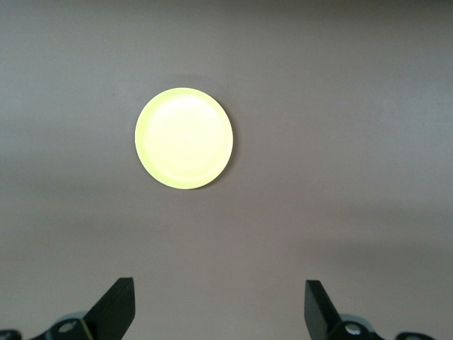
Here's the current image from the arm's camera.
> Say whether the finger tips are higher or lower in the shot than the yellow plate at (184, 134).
Lower
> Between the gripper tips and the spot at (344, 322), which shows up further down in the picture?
The spot at (344, 322)
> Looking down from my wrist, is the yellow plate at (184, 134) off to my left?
Yes
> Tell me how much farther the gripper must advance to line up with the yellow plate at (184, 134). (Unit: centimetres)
About 40.5 centimetres
